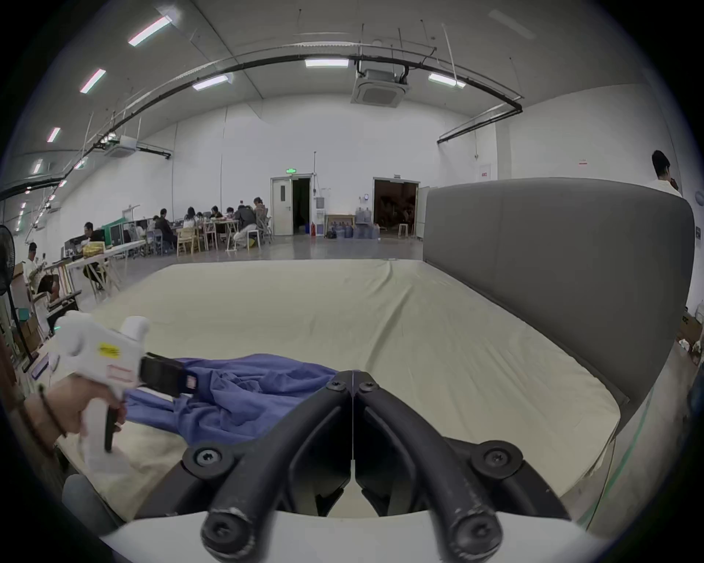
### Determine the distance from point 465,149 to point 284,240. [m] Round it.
7.7 meters.

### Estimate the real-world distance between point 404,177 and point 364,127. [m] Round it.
2.3 meters.

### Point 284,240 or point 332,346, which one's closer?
Point 332,346.

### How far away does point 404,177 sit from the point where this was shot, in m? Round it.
6.7 meters.

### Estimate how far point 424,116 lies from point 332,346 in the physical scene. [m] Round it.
8.8 meters.

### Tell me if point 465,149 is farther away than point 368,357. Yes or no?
Yes.

